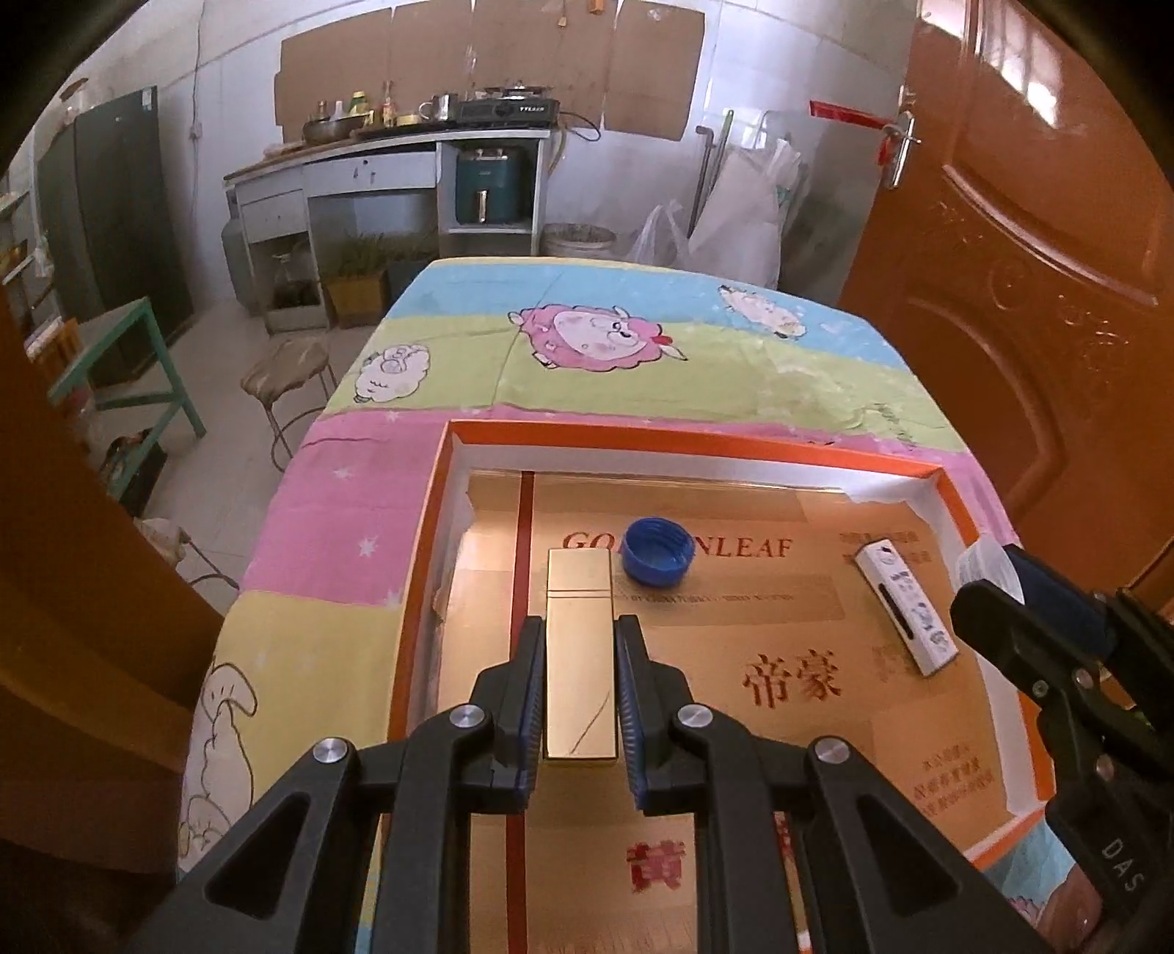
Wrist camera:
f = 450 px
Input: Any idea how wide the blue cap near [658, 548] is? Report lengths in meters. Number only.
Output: 0.030
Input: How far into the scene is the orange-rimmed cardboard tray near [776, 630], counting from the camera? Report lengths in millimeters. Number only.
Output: 179
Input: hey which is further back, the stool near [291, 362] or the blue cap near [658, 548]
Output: stool
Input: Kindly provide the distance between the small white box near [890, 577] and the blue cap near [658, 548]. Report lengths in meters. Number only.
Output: 0.125
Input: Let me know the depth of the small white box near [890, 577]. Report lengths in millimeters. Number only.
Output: 189
